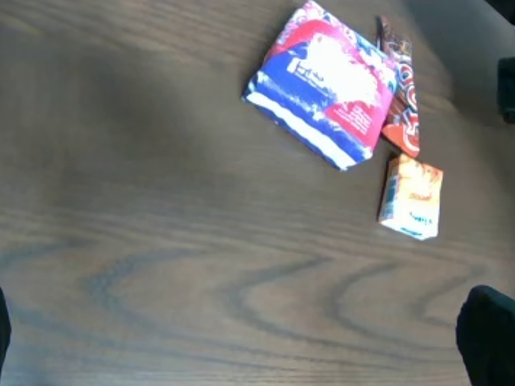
Quick one: depth of the purple-and-red packet?
[A] 240 millimeters [B] 894 millimeters [C] 464 millimeters [D] 125 millimeters
C
How far left or right should I steer the arm to line up with the purple-and-red packet?
[A] 91 millimeters left [B] 91 millimeters right
B
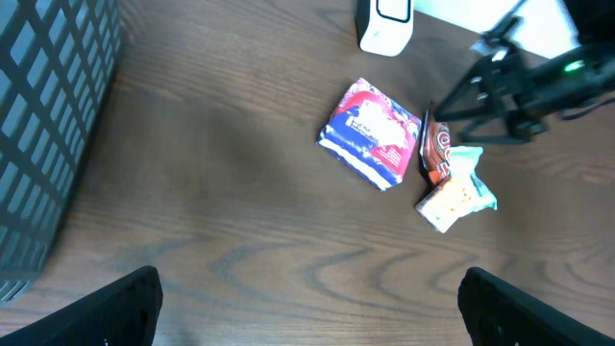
Quick one: depth of the purple-and-red packet?
[A] 294 millimeters [B] 450 millimeters
B
How far left or right should I steer the arm to line up with the purple-and-red packet?
[A] 88 millimeters left [B] 88 millimeters right
B
